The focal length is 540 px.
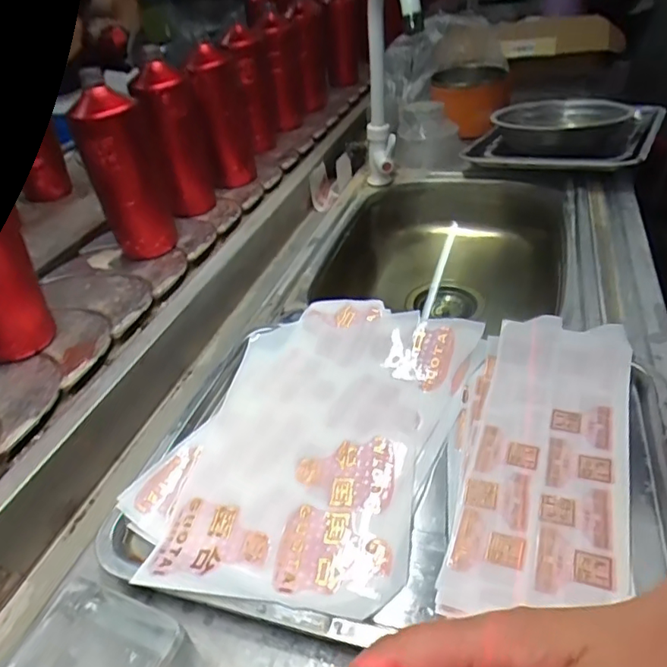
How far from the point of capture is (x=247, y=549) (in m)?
0.375

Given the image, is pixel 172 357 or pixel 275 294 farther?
pixel 275 294

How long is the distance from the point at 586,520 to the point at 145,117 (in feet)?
2.093

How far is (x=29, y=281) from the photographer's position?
548 mm

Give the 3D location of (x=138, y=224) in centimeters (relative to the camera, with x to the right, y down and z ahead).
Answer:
(-24.4, -13.7, 68.1)

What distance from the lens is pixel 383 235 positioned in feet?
3.105

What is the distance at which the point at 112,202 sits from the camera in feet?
2.151

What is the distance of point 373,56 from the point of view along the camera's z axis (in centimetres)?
74.9

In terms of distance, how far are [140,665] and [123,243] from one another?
0.526 metres

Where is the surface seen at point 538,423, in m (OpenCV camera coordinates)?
(0.163, 0.072, 0.435)

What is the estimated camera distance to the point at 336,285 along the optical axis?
1006 millimetres

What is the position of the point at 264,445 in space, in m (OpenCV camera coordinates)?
(-0.058, 0.094, 0.458)

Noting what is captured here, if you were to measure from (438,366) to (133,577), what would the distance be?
302 millimetres

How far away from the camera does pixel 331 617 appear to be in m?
0.322

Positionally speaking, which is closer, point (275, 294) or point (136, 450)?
point (136, 450)

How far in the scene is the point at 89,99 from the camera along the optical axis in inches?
24.31

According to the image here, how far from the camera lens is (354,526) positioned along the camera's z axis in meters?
0.382

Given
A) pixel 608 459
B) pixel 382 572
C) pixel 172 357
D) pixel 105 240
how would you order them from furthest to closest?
pixel 105 240
pixel 172 357
pixel 608 459
pixel 382 572

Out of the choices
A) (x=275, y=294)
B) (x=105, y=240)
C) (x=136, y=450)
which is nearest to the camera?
(x=136, y=450)

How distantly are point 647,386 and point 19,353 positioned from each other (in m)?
0.586

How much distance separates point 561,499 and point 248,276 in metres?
0.463

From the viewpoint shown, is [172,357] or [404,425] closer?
[404,425]

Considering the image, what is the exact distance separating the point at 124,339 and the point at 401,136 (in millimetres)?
600
